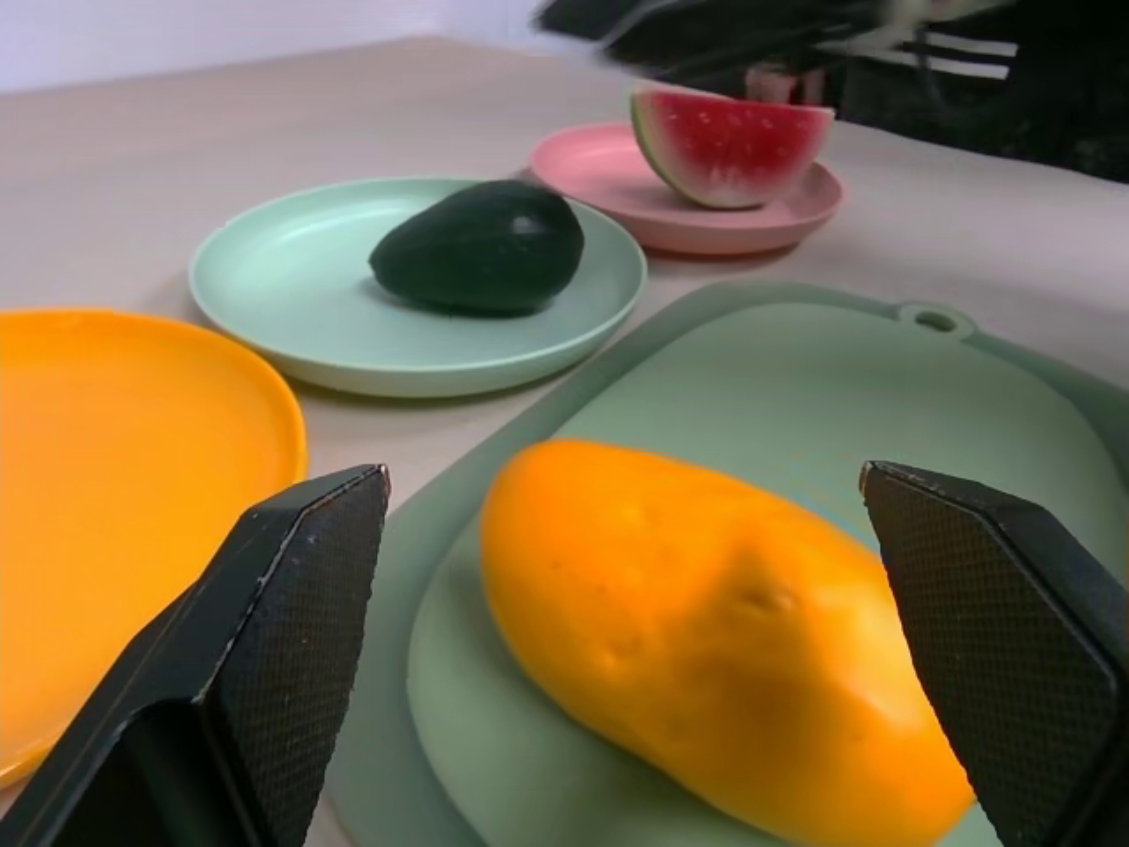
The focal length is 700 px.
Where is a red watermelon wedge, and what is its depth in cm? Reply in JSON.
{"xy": [731, 147], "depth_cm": 36.7}
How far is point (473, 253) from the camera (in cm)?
27.7
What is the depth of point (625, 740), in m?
0.12
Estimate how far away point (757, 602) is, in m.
0.12
